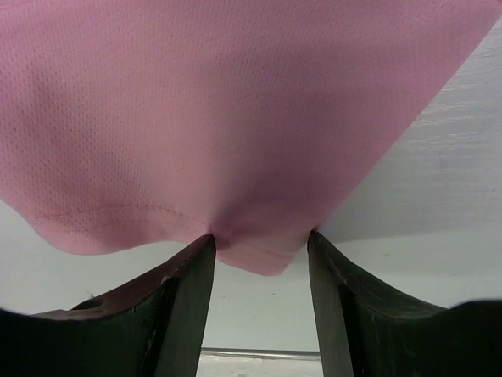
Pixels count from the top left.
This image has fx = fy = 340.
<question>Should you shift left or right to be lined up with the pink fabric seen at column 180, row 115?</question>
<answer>left</answer>
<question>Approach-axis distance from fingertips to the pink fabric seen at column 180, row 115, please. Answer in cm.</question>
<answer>0.9</answer>
